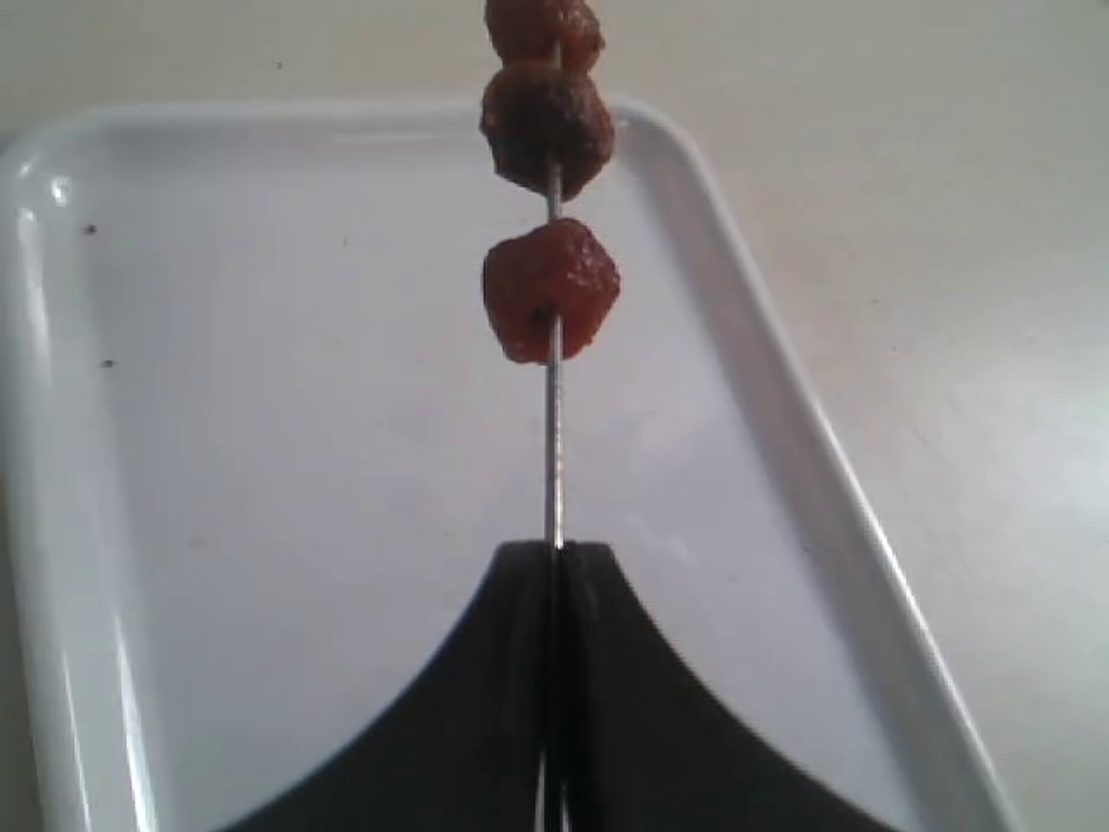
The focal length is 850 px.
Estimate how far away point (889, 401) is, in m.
0.262
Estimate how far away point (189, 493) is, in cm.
18.7
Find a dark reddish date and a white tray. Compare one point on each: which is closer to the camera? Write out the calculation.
Dark reddish date: at (548, 273), depth: about 12.7 cm
White tray: at (274, 432), depth: about 19.8 cm
Comparison: 12.7 < 19.8
Answer: dark reddish date
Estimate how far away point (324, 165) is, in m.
0.235
